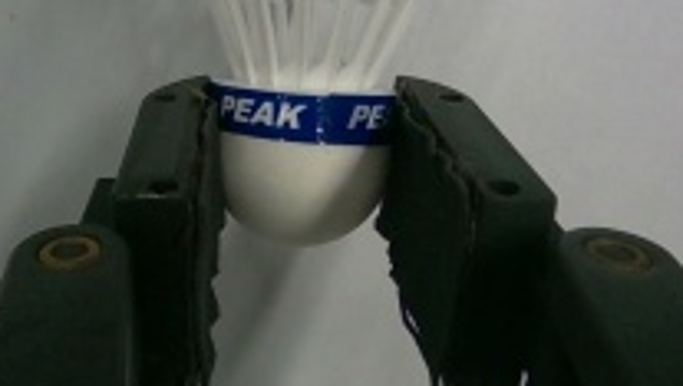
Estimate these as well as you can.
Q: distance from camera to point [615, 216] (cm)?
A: 15
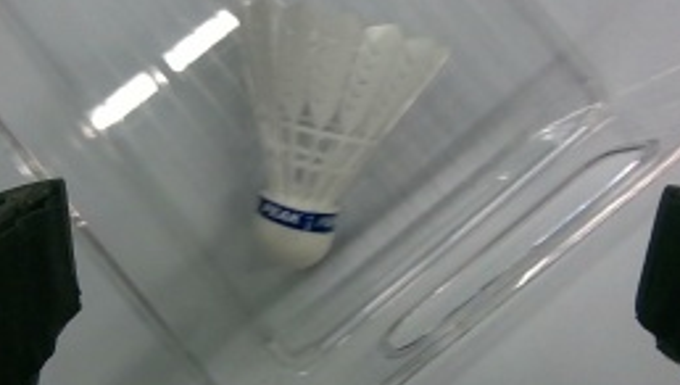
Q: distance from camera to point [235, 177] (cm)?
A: 20
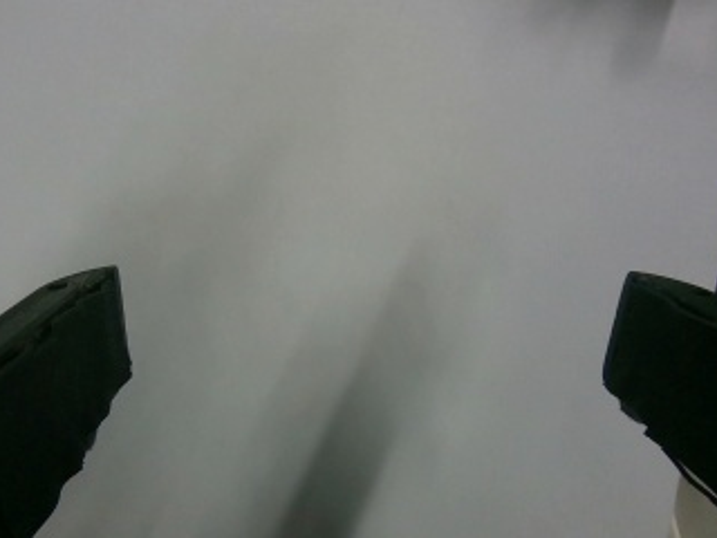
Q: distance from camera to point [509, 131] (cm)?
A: 21
